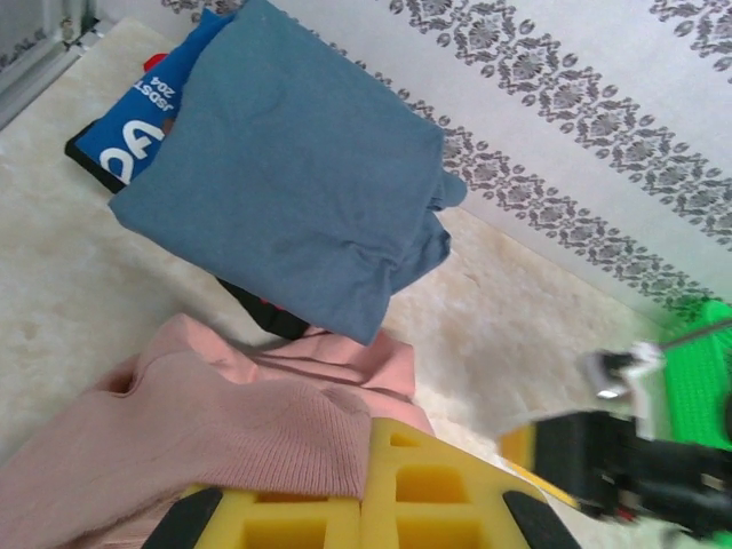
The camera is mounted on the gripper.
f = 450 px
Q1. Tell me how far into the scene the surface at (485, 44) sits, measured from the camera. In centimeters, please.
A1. 46.4

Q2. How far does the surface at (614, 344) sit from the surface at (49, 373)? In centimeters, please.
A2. 71.1

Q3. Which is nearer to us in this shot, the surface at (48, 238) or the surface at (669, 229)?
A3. surface at (48, 238)

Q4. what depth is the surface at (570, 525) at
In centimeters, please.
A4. 48.3

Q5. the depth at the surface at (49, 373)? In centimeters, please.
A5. 31.9

